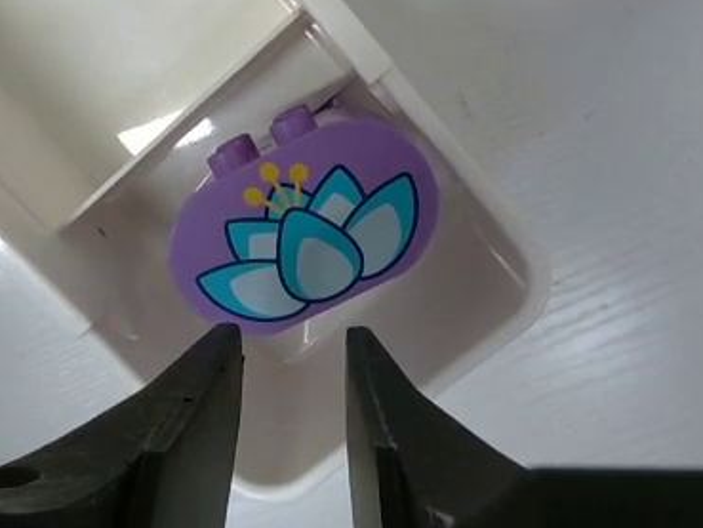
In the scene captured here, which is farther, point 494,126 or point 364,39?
point 494,126

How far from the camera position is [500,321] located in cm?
18.0

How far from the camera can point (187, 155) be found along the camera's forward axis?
221 mm

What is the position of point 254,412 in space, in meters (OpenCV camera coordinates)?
(-0.028, 0.042, 0.213)

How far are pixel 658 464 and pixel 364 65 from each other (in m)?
0.180

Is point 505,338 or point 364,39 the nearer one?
point 364,39

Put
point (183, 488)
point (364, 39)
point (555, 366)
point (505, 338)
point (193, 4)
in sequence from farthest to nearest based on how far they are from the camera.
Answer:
point (555, 366) > point (193, 4) > point (505, 338) > point (364, 39) > point (183, 488)

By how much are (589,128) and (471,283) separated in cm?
6.5

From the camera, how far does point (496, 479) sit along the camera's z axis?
7.6cm

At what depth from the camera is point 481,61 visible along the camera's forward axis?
21.9cm

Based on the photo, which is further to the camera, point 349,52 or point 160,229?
point 160,229

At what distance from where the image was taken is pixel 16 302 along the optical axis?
0.238 metres

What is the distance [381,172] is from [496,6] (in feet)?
0.272

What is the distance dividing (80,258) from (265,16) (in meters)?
0.086

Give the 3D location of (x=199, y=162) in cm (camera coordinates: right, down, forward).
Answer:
(-4.6, -3.0, 22.2)

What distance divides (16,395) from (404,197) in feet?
0.527

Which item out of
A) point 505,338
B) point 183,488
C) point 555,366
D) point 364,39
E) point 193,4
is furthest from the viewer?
point 555,366

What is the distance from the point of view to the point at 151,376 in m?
0.185

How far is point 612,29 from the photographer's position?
217 mm

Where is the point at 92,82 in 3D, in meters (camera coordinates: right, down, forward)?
(-0.076, -0.053, 0.215)

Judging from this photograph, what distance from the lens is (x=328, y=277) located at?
168 millimetres

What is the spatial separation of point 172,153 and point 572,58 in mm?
121

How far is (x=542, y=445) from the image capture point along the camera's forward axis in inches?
10.07
